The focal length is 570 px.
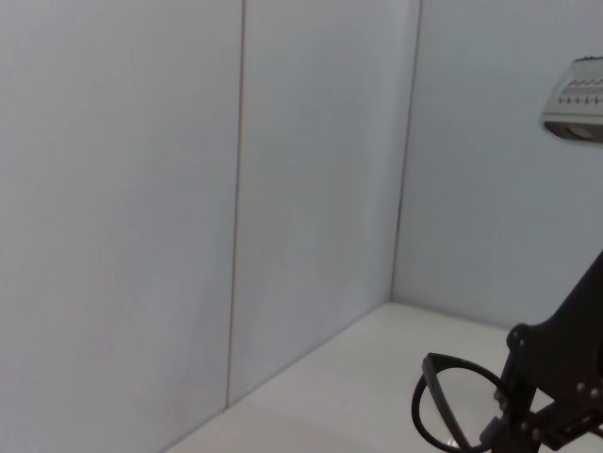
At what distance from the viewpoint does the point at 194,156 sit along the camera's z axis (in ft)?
1.389

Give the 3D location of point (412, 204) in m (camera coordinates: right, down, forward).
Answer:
(0.164, -0.035, 0.807)

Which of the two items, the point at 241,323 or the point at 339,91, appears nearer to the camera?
the point at 241,323

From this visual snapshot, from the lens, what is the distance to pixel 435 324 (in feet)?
2.520

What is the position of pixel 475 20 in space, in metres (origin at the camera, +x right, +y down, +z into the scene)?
(0.223, -0.259, 0.717)

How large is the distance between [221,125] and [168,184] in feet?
0.234

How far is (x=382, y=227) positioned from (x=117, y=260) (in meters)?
0.473

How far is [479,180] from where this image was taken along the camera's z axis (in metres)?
0.752

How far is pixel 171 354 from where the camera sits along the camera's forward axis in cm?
43.9

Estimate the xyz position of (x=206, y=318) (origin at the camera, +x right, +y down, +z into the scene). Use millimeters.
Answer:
(-72, 73, 470)

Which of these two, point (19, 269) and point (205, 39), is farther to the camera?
point (205, 39)

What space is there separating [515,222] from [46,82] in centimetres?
59.9

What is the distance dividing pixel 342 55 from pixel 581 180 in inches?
12.83

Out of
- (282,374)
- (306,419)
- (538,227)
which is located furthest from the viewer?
(538,227)

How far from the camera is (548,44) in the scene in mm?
679

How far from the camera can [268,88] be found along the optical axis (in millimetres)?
494

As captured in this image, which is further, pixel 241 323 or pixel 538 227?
pixel 538 227

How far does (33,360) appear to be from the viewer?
332 millimetres

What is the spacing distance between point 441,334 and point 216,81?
1.511ft

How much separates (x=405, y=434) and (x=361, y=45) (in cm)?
40.5

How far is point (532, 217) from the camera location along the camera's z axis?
72.5 centimetres

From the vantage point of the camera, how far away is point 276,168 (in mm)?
525

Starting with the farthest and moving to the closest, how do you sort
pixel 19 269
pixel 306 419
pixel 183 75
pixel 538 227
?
pixel 538 227, pixel 306 419, pixel 183 75, pixel 19 269
